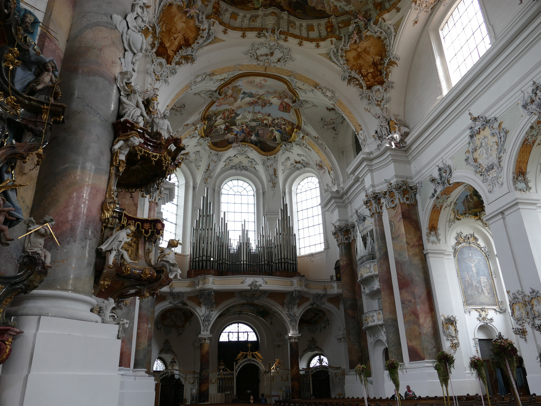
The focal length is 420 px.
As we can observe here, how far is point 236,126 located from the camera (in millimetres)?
18819

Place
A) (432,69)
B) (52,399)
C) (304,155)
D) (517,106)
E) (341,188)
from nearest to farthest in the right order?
(52,399), (517,106), (432,69), (341,188), (304,155)

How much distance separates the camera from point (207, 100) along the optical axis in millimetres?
16237

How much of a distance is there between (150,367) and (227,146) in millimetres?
10369

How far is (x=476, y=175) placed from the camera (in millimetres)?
10370

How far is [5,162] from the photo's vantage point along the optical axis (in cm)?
383

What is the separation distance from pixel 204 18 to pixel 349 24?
15.3ft

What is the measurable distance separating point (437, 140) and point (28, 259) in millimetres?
11133

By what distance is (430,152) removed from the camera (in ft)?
40.8

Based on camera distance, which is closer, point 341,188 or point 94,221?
point 94,221

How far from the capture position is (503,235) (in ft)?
30.6

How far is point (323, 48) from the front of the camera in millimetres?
14243

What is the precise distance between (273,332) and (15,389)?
16428 mm

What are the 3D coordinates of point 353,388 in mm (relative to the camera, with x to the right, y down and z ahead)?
(2905, 6482, 14751)

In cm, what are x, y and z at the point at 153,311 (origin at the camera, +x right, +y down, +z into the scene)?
(-323, 299, 1170)

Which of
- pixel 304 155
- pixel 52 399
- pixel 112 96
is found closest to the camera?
pixel 52 399

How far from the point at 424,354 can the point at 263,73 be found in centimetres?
1041

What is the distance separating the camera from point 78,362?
3.81m

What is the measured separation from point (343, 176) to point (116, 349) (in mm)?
14127

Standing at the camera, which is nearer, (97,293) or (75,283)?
(75,283)

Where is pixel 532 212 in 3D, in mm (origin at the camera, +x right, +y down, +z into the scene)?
(5609, 198, 9011)

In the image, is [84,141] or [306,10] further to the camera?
[306,10]

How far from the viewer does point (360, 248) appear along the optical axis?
15.2m
